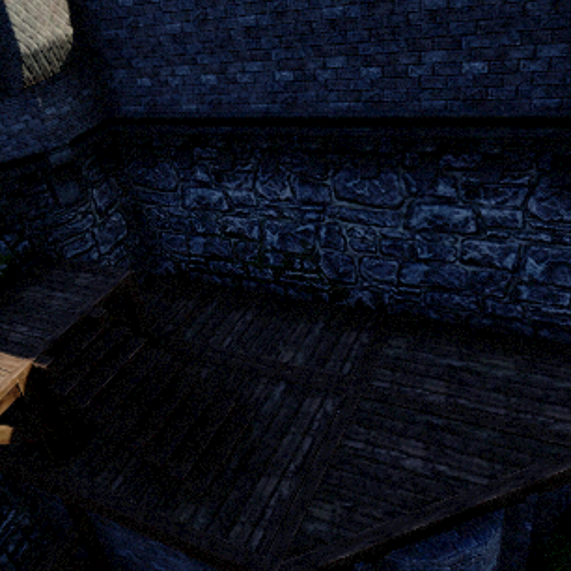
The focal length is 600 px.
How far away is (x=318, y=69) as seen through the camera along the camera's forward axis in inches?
393

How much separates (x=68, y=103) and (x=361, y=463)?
8.54 m

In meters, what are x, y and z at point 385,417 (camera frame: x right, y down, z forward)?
(1.62, 2.23, 10.56)

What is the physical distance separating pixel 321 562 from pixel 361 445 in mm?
2188

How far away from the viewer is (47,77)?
406 inches

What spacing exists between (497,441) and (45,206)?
9518 millimetres

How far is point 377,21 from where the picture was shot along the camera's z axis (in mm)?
9216

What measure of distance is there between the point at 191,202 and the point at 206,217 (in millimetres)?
479

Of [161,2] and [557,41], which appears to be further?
[161,2]

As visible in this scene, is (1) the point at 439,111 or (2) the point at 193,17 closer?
(1) the point at 439,111

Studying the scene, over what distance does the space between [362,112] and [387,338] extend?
449 centimetres

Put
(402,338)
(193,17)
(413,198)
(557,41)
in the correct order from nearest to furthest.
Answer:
(557,41) < (193,17) < (413,198) < (402,338)

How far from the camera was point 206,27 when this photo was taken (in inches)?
406

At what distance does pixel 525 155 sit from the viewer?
32.9 ft

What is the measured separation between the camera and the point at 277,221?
12697 mm

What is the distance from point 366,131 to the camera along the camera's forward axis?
10.4m

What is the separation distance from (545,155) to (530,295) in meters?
2.66

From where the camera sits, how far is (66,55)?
34.6 feet

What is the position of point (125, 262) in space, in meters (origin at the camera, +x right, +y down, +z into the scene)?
(-3.99, -0.60, 14.35)

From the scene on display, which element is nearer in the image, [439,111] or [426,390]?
[439,111]

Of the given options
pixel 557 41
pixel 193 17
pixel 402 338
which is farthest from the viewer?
pixel 402 338

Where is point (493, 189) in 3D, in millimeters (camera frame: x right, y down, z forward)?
(3385, -1625, 10538)

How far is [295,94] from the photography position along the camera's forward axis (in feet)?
34.1
